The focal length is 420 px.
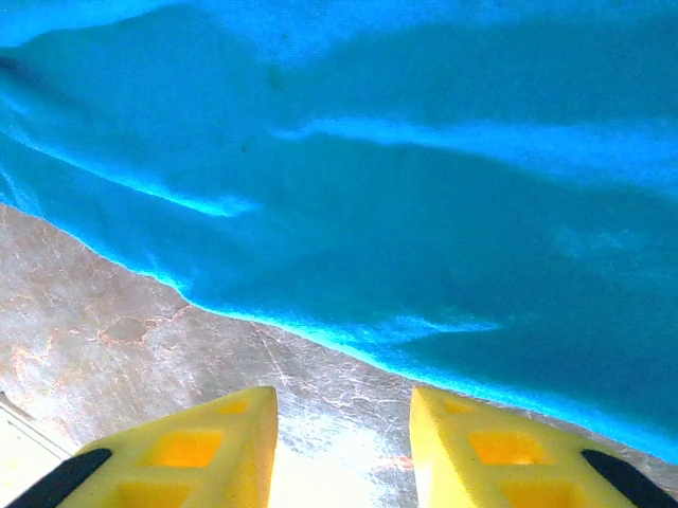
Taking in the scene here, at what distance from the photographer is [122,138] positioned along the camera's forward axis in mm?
150

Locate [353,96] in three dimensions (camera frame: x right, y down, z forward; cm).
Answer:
(0.2, -3.7, 9.9)

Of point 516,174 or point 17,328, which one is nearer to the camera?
point 516,174

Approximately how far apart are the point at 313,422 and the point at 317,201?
0.105 meters

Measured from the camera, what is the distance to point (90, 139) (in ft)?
0.513

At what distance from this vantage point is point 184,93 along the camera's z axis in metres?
0.129

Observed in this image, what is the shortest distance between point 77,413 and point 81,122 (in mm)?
316

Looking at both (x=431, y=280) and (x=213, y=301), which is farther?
(x=213, y=301)

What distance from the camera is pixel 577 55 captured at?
7.2 centimetres

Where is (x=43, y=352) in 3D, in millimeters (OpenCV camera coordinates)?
(-248, 85, 340)

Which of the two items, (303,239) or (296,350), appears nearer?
(303,239)

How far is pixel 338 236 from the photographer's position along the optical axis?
118 mm

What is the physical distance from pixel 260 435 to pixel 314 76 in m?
0.082

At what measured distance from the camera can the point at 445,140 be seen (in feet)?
0.304

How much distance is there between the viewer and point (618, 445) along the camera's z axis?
10.6cm

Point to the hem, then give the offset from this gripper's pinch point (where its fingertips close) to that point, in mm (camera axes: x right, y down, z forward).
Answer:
(318, 339), offset (-8, -7, 37)

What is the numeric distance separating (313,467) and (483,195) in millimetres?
157

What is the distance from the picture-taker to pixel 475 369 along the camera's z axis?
10.9 centimetres
